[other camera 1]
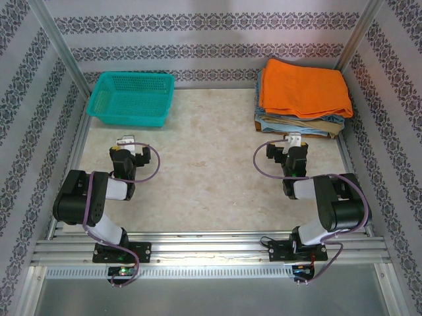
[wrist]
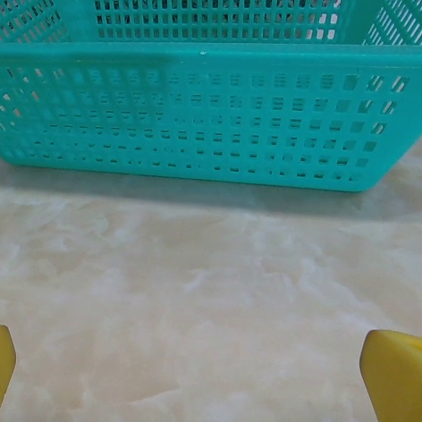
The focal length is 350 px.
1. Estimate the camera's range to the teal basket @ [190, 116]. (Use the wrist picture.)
197 millimetres
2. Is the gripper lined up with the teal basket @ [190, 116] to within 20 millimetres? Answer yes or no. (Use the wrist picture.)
no
